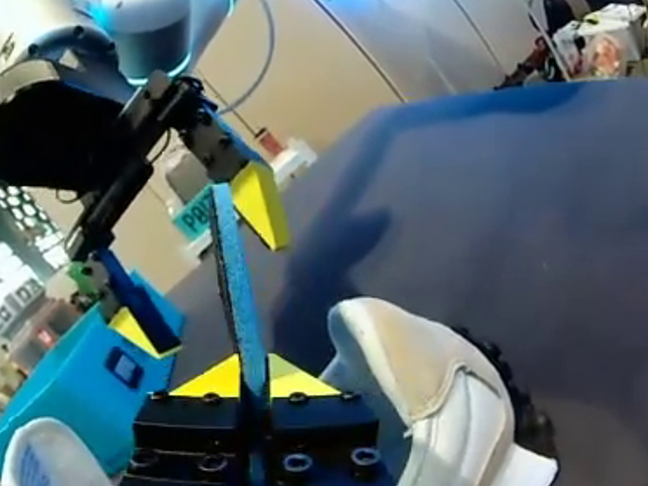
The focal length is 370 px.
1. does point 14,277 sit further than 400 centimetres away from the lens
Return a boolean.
true
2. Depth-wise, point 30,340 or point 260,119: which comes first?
point 260,119
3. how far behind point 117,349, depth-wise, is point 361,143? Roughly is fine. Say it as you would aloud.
thirty-five centimetres
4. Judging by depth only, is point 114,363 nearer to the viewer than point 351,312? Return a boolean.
false
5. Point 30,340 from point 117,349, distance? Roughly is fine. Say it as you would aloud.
three hundred sixty-two centimetres
